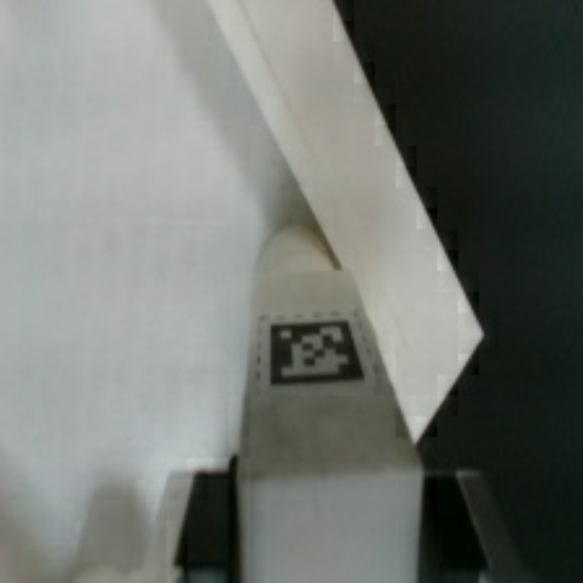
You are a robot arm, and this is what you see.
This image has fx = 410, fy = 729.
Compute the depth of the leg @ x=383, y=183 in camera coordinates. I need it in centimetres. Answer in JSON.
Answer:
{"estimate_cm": 13}
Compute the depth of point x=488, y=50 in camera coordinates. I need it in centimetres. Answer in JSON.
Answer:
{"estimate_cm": 16}
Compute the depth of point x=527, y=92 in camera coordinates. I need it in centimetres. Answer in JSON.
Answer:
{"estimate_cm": 16}
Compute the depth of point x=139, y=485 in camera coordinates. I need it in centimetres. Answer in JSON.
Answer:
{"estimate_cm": 17}
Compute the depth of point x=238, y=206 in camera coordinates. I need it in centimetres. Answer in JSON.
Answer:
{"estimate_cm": 16}
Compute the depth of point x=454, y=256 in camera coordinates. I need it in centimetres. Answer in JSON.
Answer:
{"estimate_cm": 17}
